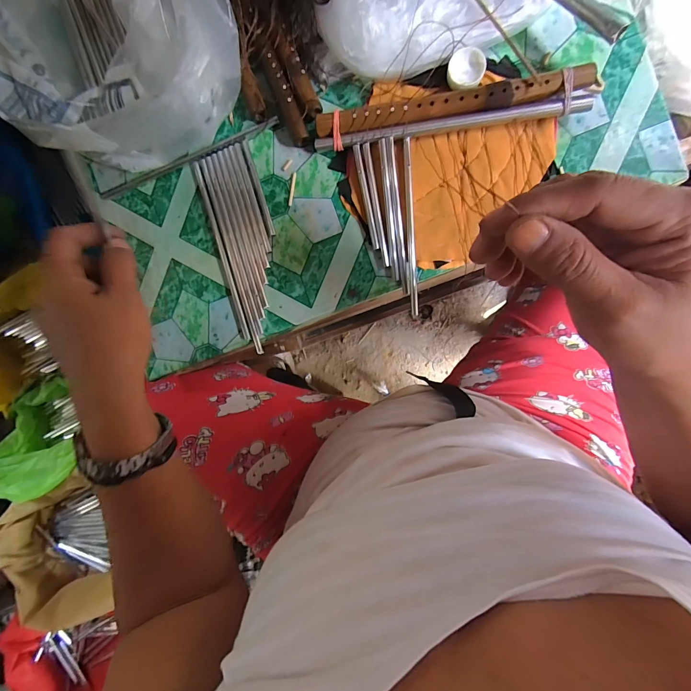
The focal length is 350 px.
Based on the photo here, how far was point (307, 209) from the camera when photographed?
341 millimetres

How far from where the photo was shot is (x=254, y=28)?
316 millimetres

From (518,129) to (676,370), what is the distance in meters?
0.25

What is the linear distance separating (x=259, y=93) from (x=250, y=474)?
0.40 m

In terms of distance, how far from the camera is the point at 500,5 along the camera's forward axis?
286 millimetres

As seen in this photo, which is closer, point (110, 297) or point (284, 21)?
point (110, 297)

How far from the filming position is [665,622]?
14.6 cm

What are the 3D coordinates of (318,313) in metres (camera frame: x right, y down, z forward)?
(-0.027, -0.032, 0.344)

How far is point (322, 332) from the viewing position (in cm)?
87.6

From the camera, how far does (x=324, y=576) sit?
0.652 ft

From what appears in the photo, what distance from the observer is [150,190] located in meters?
0.36

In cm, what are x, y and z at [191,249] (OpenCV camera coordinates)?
(-16.0, -10.0, 35.9)

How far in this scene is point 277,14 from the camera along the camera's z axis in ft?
1.02

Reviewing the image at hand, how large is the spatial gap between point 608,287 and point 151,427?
287mm

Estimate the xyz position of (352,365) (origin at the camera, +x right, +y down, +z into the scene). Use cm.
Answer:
(2.0, 5.6, 94.6)

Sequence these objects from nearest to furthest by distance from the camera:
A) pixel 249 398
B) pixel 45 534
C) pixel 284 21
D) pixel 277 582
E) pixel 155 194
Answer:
1. pixel 277 582
2. pixel 284 21
3. pixel 155 194
4. pixel 249 398
5. pixel 45 534

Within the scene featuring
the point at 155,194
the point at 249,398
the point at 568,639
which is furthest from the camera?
the point at 249,398

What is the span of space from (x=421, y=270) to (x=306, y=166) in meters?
0.15

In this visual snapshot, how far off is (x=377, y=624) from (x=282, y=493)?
254 millimetres

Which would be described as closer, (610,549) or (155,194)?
(610,549)

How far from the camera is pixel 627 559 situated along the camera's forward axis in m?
0.17

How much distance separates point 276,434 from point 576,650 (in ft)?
1.08

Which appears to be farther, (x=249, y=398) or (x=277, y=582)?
(x=249, y=398)
